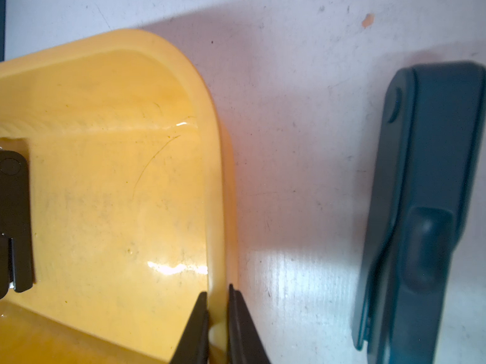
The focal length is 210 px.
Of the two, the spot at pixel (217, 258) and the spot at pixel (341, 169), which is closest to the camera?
The spot at pixel (217, 258) is closest.
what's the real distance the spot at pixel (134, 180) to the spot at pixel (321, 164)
Around 13.5 centimetres, point to point.
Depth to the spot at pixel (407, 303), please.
That's 10.0 centimetres.
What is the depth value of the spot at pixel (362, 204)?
Somewhere near 13.2 centimetres.
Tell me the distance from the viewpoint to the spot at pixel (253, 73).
Maybe 14.3 centimetres.
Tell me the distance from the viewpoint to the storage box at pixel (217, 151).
That's 7.8 centimetres.
